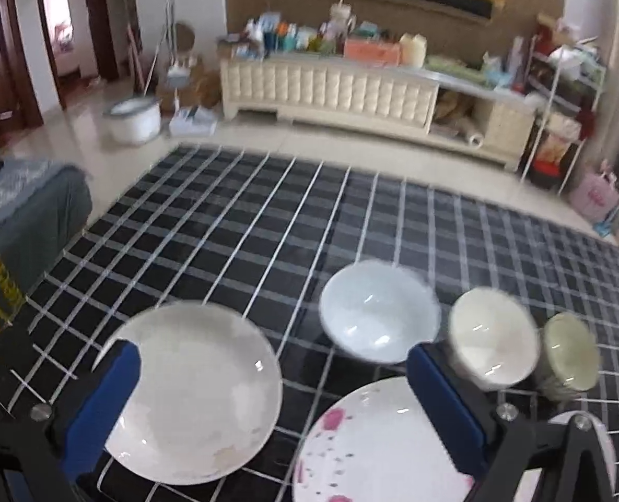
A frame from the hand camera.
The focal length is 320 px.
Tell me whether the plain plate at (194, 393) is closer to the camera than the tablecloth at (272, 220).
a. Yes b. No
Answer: a.
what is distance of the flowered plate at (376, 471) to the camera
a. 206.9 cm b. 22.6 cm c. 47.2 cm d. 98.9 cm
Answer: b.
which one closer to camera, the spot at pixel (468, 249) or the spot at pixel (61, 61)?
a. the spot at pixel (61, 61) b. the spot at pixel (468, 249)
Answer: b.
